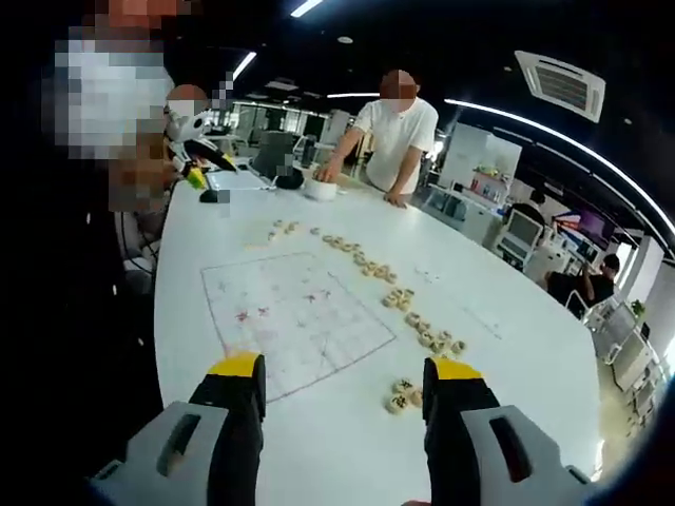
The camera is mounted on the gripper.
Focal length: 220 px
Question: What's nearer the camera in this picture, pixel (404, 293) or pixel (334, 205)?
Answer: pixel (404, 293)

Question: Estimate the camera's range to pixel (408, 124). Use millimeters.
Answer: 1032 mm

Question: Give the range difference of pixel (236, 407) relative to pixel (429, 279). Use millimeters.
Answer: -470 mm

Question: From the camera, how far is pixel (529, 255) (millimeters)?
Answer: 1890 mm

